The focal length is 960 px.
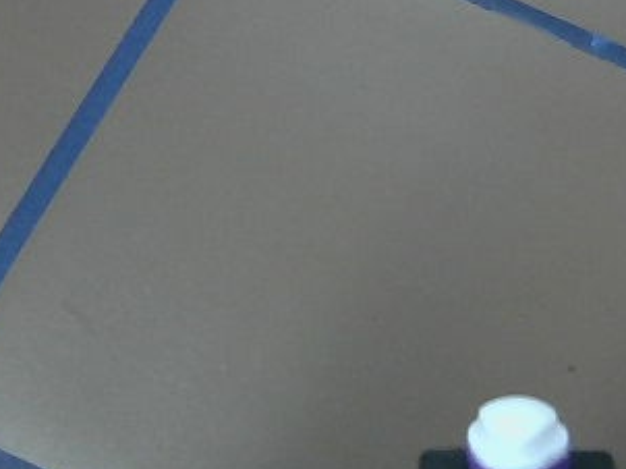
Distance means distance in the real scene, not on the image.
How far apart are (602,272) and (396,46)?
12.1cm

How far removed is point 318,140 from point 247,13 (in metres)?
0.062

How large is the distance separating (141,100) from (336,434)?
14.8cm

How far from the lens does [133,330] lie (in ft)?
1.174

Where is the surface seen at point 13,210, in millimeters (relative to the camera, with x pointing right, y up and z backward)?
(-109, 9, -372)

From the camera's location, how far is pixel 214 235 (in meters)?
0.366

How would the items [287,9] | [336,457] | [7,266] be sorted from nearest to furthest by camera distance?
1. [336,457]
2. [7,266]
3. [287,9]

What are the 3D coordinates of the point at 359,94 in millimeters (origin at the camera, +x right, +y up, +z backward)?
(18, 55, -379)

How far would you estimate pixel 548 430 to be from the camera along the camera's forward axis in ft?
0.467

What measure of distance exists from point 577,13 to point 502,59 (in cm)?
3.9

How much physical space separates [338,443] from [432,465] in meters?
0.197

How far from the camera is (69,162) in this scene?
0.377m

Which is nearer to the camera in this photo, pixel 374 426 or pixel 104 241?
pixel 374 426

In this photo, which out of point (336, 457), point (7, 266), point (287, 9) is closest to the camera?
point (336, 457)

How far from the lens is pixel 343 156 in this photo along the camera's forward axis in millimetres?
372

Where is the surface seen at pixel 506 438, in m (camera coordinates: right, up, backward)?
(0.029, -0.030, -0.142)

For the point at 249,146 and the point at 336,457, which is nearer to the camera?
the point at 336,457

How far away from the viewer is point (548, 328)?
349 millimetres

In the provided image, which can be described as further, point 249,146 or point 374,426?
point 249,146

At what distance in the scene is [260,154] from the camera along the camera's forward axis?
1.226 feet

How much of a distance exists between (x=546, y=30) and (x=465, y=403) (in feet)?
0.508

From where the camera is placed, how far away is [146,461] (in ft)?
1.132

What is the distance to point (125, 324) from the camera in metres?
0.358
